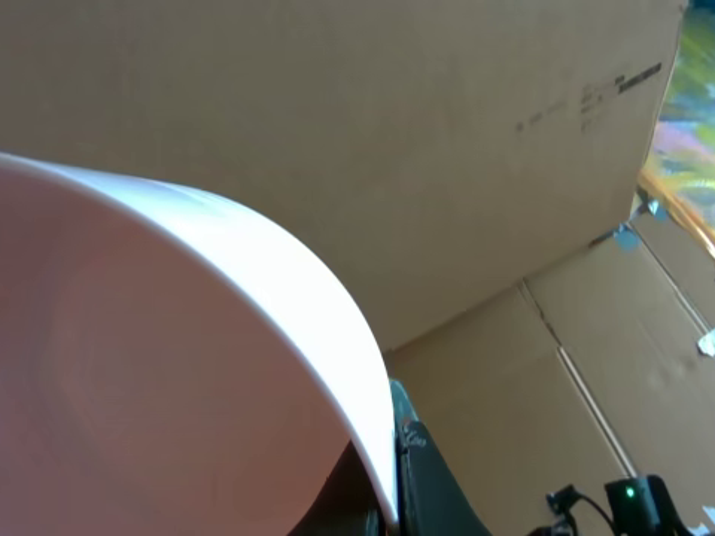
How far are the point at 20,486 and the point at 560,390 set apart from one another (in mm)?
1170

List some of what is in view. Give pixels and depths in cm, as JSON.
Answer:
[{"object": "cardboard wall", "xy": [481, 134], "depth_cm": 65.2}, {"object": "bowl", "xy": [110, 343], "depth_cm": 12.4}]

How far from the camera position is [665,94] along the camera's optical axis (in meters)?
0.722

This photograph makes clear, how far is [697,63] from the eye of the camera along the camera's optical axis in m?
1.262

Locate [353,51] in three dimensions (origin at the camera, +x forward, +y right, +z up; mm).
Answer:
(475, -3, 212)

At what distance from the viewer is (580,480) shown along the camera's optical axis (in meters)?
1.043

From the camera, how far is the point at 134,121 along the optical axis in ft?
1.544

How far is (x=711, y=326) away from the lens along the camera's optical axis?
1040 mm

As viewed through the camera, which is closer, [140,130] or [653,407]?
[140,130]

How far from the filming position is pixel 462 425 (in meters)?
1.181

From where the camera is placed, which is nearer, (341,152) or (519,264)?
(341,152)

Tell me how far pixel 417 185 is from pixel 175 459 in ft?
1.991

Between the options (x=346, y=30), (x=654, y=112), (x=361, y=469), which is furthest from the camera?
(x=654, y=112)

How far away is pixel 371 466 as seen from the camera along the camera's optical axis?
0.063 metres

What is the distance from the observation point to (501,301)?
124.8cm

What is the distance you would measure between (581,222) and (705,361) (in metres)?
0.422

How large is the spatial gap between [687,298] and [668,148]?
1.363 ft

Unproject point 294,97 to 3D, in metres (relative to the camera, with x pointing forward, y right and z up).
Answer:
(0.499, -0.063, 0.174)
